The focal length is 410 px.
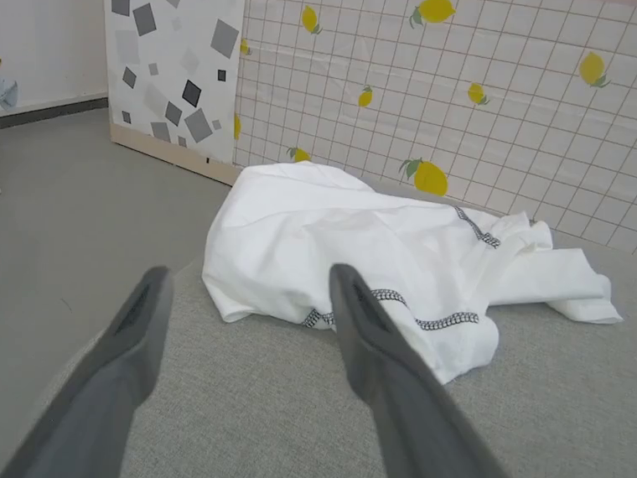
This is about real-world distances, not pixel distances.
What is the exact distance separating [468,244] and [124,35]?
1.338 meters

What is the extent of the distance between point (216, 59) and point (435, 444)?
49.62 inches

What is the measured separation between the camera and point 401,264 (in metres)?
0.317

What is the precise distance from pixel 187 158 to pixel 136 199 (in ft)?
0.825

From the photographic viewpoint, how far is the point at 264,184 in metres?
0.376

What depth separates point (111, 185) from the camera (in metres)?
1.247

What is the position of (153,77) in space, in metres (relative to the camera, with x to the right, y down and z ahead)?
(-0.533, -0.532, 1.276)

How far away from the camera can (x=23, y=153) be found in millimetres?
1338

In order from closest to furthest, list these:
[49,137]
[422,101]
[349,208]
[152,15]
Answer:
1. [349,208]
2. [422,101]
3. [152,15]
4. [49,137]

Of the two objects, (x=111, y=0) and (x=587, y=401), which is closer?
(x=587, y=401)

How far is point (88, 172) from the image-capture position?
1.293 m

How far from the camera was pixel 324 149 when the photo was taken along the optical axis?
1157mm

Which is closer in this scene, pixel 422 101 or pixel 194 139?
pixel 422 101

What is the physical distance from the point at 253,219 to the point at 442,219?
0.176 meters

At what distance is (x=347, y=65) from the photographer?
1046 mm

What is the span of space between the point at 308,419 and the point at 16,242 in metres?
1.015

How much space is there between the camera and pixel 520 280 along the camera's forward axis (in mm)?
349

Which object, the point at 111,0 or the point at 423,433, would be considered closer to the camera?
the point at 423,433

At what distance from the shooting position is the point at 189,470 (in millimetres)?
195

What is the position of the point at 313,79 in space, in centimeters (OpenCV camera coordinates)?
(-1.5, -41.4, 108.9)

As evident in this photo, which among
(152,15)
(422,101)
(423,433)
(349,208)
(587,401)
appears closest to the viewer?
(423,433)

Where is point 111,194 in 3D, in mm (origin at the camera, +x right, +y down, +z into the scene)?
(-645, -145, 1200)

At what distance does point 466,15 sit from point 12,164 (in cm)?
141.2
